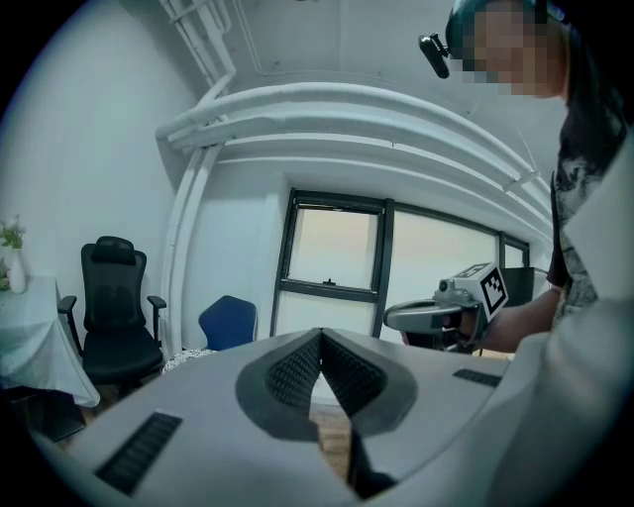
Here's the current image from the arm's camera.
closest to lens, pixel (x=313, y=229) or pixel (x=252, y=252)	pixel (x=252, y=252)
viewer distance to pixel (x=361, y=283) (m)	1.29
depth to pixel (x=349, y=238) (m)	1.34
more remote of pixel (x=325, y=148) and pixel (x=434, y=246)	pixel (x=434, y=246)
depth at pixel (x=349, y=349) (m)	0.08
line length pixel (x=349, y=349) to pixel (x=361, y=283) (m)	1.29
